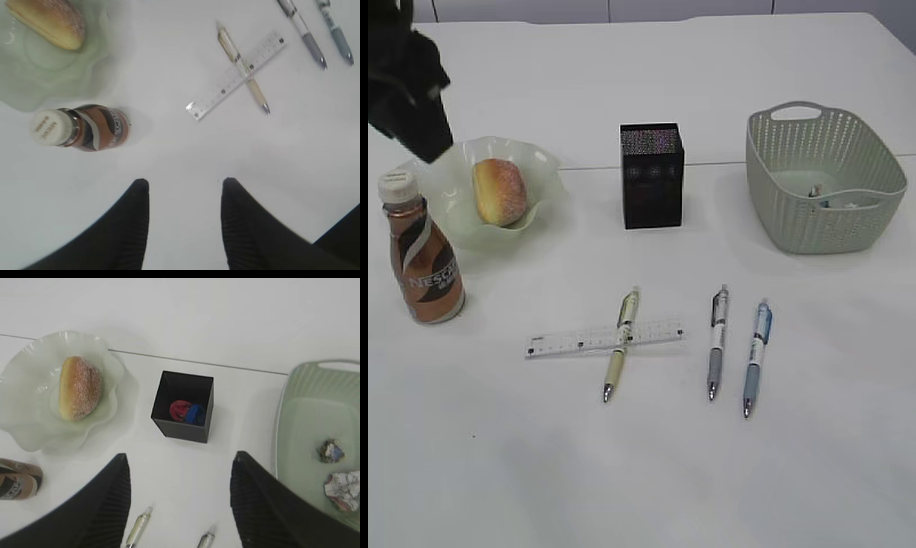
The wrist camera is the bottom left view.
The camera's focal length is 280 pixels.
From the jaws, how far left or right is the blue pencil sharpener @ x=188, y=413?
Right: 0.8 in

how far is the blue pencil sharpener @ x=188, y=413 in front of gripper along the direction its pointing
10.9 in

